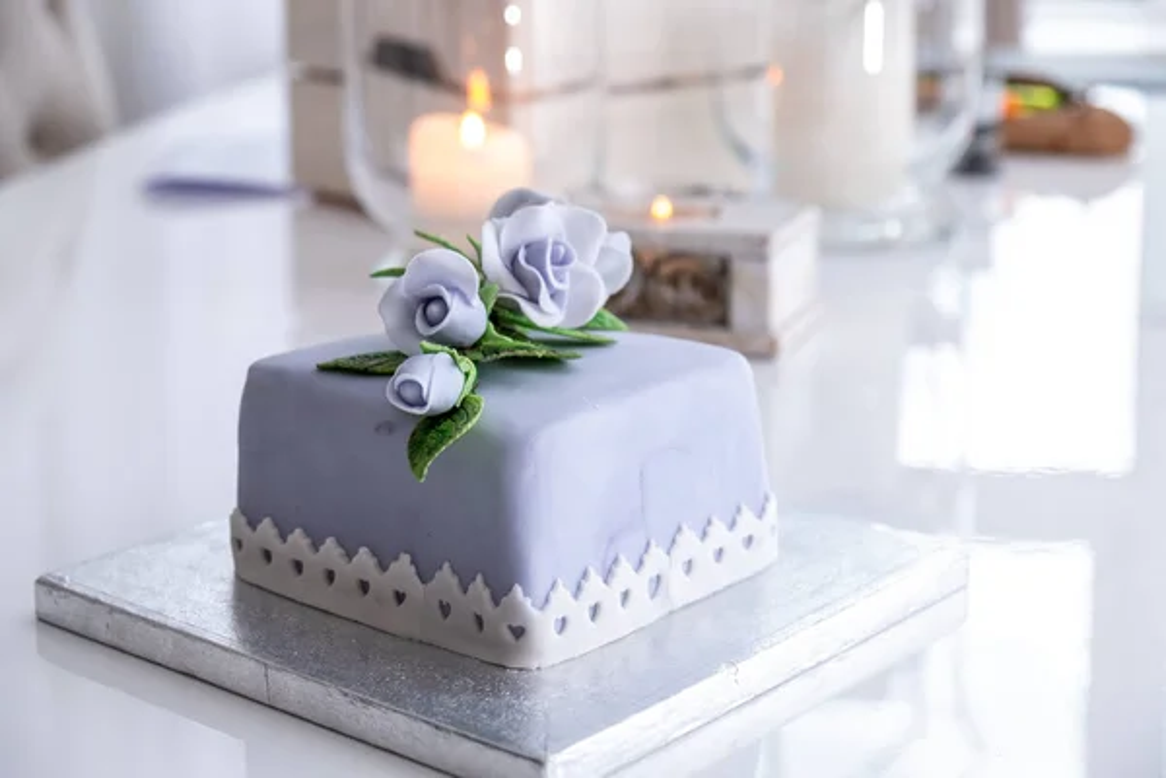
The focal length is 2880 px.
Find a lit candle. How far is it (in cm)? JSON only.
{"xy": [463, 160], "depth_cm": 157.8}
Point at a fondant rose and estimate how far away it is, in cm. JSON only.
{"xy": [552, 259], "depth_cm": 104.7}
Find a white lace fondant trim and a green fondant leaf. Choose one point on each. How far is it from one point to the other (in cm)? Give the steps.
White lace fondant trim: at (515, 611), depth ≈ 97.1 cm
Green fondant leaf: at (558, 331), depth ≈ 104.9 cm
Difference in the image plane ≈ 9.7 cm
Depth difference = 104.9 − 97.1 = 7.8 cm
Total distance = √(difference in the image plane² + depth difference²) = √(9.7² + 7.8²) = 12.4 cm
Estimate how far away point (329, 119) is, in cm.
184.5
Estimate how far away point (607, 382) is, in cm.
101.3
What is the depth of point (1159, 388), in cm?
139.5
